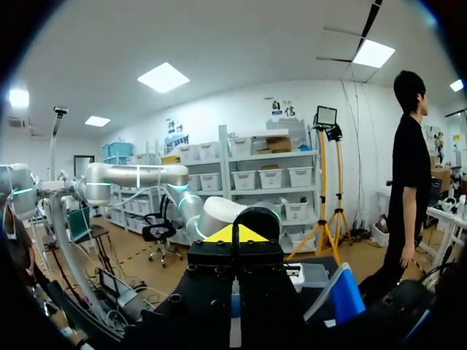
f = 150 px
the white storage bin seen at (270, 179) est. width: 23.5 centimetres
